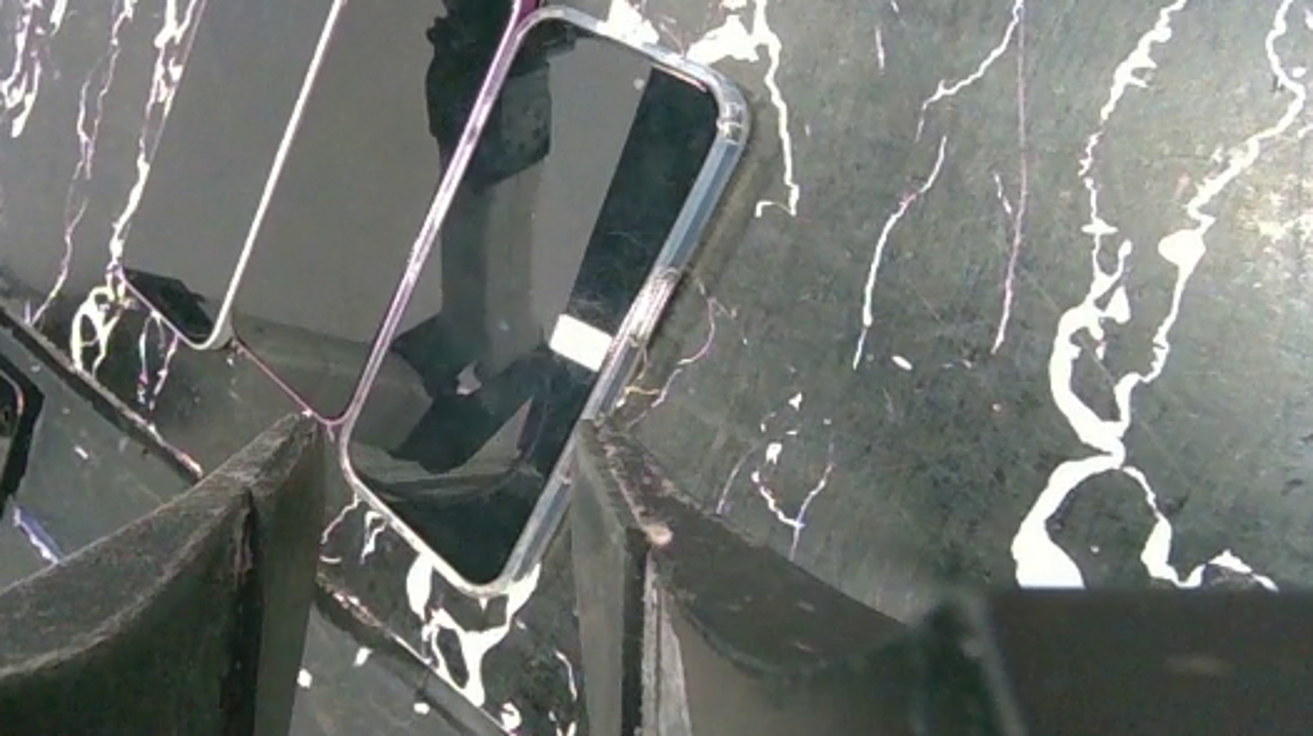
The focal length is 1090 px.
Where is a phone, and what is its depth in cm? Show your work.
Pixel: (587, 180)
Edges: (412, 539), (653, 48)
Span in pixels = √((653 − 412)² + (539 − 48)²) = 547 px
True span ≈ 15.1 cm
Depth = focal length × true span ÷ span in pixels = 1090 × 15.1 ÷ 547 = 30.1 cm
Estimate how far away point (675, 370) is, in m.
0.271
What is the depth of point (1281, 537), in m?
0.192
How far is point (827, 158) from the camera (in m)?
0.251
